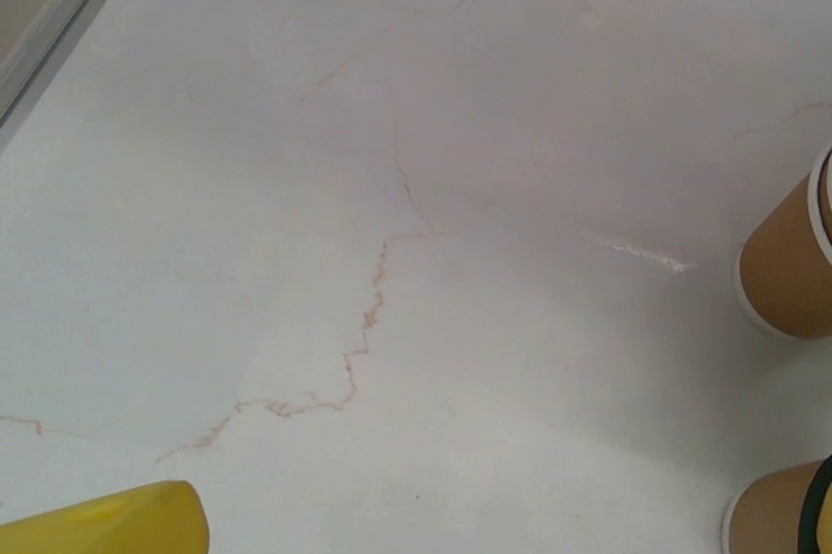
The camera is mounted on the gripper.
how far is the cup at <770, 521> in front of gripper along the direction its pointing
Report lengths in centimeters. around 11.0 centimeters
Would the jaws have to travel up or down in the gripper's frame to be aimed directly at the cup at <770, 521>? down
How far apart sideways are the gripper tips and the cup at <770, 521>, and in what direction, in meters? right 0.105 meters
